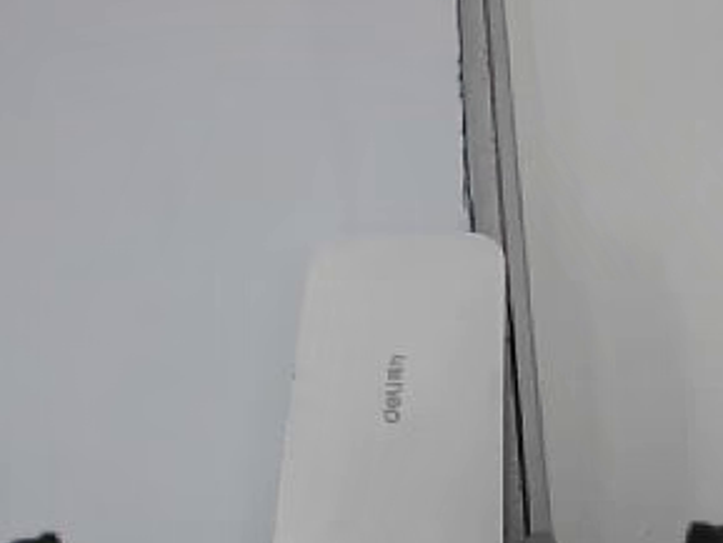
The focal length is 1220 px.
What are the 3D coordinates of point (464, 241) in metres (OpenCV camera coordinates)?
(0.032, -0.009, 0.382)

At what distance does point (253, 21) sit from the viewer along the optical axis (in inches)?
19.19

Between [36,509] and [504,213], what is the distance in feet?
0.586

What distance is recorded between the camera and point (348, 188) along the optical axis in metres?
0.423

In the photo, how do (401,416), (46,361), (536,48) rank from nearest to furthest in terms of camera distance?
(401,416) → (46,361) → (536,48)

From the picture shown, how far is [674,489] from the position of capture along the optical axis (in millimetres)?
352

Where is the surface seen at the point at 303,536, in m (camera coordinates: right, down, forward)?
(-0.015, 0.070, 0.321)

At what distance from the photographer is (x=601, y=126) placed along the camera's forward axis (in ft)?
1.444

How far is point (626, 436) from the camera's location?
0.364 metres

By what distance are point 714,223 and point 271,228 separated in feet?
0.488

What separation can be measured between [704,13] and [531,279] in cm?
14.0

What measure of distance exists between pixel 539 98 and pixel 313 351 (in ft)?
0.476

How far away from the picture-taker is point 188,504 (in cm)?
36.2

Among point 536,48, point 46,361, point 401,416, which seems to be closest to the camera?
point 401,416

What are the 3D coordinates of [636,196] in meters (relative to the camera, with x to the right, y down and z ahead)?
(0.094, -0.025, 0.419)

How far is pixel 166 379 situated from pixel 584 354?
0.132 meters

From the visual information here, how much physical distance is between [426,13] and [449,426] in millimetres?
199

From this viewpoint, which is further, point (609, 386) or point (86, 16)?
point (86, 16)

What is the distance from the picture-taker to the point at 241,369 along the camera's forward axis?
38.9 cm

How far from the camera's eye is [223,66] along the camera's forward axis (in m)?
0.475

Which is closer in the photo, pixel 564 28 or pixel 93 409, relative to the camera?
pixel 93 409

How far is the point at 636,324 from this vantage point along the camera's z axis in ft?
1.272

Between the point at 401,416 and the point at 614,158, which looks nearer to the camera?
the point at 401,416
